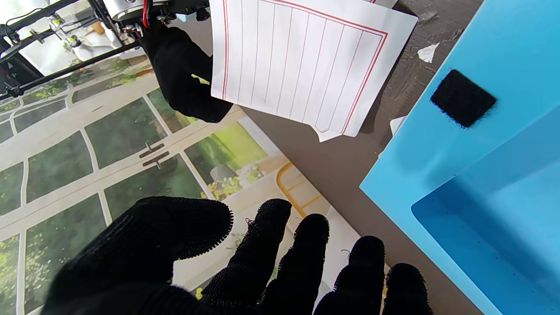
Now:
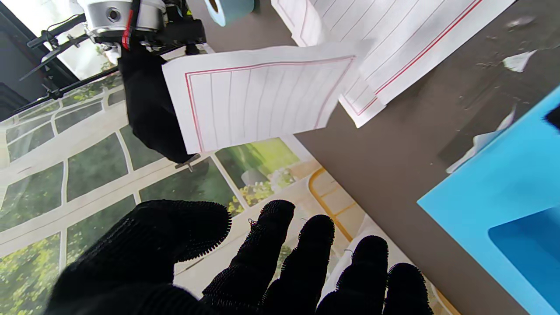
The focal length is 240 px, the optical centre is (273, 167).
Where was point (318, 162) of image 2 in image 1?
[286, 156]
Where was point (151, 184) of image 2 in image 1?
[117, 182]
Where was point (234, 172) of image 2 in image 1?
[203, 168]
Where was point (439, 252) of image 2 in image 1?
[392, 237]
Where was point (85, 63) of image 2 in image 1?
[52, 60]
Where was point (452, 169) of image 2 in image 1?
[381, 153]
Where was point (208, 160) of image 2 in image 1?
[177, 157]
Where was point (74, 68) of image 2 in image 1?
[40, 65]
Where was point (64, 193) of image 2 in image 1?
[23, 194]
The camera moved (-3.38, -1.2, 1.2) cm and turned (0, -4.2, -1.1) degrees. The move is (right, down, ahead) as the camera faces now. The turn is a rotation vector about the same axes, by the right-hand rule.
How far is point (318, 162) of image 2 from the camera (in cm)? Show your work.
In image 1: (286, 156)
Lens distortion: small
Corrected for the turn = (286, 156) rotated by (0, 4.2, 1.1) degrees = (304, 156)
Disparity in x = 304 - 318 = -14 px
Pixels from centre = 304 - 273 = 31 px
Depth = (focal length · move right - pixels from centre · move ahead) / disparity = (240 · (-3.38) - 31 · 1.2) / (-14) = (-811.2 - 37.2) / (-14) = -848.4 / (-14) = 60.6 cm
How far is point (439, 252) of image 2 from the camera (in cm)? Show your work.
In image 1: (392, 237)
Lens distortion: small
Corrected for the turn = (392, 237) rotated by (0, 4.2, 1.1) degrees = (413, 242)
Disparity in x = 413 - 439 = -26 px
Pixels from centre = 413 - 273 = 140 px
Depth = (focal length · move right - pixels from centre · move ahead) / disparity = (240 · (-3.38) - 140 · 1.2) / (-26) = (-811.2 - 168) / (-26) = -979.2 / (-26) = 37.7 cm
